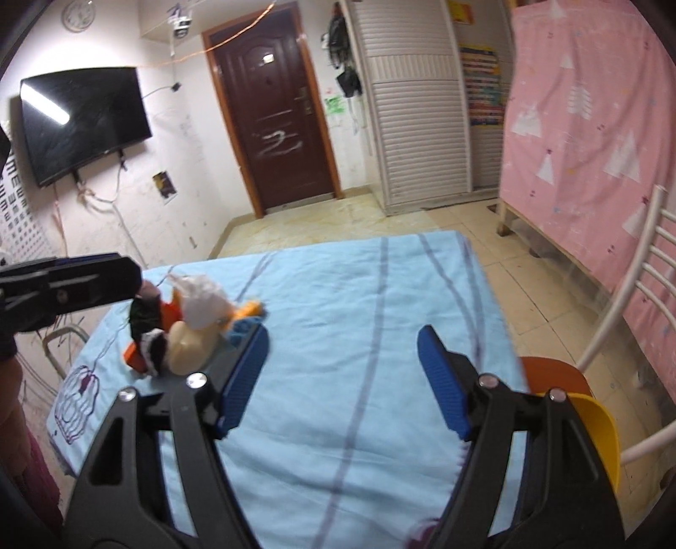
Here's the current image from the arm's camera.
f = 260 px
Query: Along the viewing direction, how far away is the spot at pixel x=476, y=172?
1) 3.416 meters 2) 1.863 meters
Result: 2
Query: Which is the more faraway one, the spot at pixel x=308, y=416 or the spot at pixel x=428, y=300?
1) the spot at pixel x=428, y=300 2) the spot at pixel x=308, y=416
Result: 1
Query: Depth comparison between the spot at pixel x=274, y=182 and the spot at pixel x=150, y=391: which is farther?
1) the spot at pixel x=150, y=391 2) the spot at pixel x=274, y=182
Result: 2
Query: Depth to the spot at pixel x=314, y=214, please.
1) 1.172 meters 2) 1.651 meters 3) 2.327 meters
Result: 3
